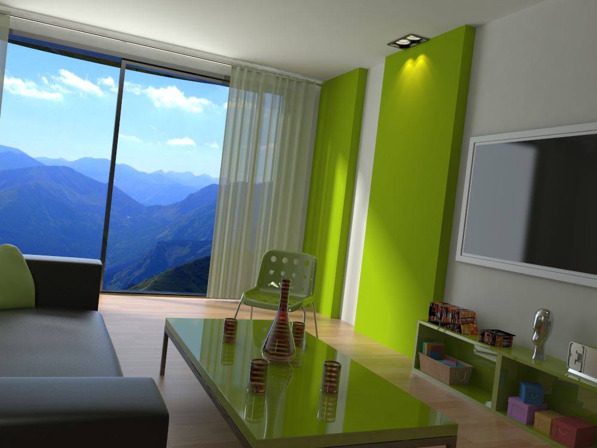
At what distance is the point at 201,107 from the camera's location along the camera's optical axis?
1170cm

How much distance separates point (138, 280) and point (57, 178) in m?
2.72

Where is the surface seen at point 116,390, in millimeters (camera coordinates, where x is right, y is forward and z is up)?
(-410, 1185, -375)

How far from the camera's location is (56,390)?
1.14m

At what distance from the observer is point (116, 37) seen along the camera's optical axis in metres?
5.22

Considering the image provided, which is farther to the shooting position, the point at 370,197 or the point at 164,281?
the point at 164,281

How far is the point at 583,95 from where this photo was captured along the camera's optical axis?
10.3 feet

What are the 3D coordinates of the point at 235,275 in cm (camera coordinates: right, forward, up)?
(-71, 591, -58)

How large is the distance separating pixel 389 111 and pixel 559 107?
1.79m

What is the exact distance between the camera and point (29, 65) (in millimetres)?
10380

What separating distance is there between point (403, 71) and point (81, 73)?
8.37 m

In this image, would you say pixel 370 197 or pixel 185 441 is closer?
pixel 185 441

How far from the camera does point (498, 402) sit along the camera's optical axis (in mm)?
3163

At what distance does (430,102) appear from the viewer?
14.2 feet

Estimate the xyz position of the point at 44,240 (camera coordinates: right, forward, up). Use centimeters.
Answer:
(-519, 1076, -35)

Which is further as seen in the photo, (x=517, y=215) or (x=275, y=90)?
(x=275, y=90)

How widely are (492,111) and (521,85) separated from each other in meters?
0.28

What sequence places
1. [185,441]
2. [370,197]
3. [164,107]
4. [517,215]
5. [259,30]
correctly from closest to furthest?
[185,441] → [517,215] → [259,30] → [370,197] → [164,107]

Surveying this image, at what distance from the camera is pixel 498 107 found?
12.3ft

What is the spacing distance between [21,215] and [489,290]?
31.9ft

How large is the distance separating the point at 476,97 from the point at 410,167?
0.79m

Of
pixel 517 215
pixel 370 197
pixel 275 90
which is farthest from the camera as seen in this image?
pixel 275 90

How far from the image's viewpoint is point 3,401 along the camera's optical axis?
3.43ft
